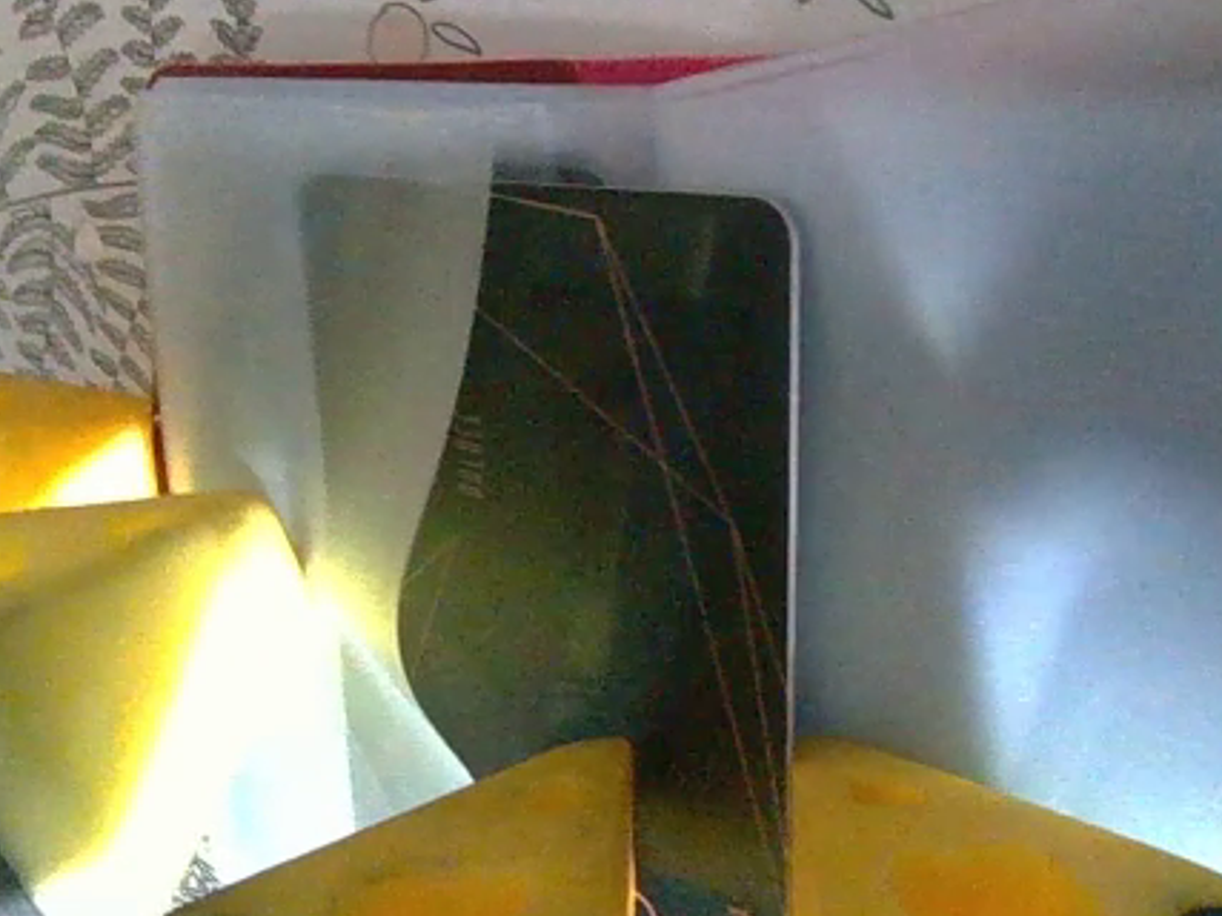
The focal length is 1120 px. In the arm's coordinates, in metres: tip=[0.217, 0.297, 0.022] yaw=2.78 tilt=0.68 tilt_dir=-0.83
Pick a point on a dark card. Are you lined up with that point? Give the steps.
Dark card: at (631, 425)
Going straight down, the gripper lands at: (709, 793)
Gap right in the picture: about -0.009 m
Gap up in the picture: about 0.031 m
Picture right, in the arm's axes = (cos(yaw), sin(yaw)) = (cos(2.78), sin(2.78)) = (-0.935, 0.354)
Picture up, in the arm's axes = (-sin(yaw), cos(yaw)) = (-0.354, -0.935)
Move = gap right * picture right + gap up * picture up = -0.009 * (-0.935, 0.354) + 0.031 * (-0.354, -0.935) = (-0.003, -0.032) m
Target = tip + move = (0.217, 0.297) + (-0.003, -0.032) = (0.214, 0.265) m
Length of the move = sqrt((-0.003)^2 + (-0.032)^2) = 0.032 m
Lined up (within 0.02 m)? 0.032 >= 0.02, so no
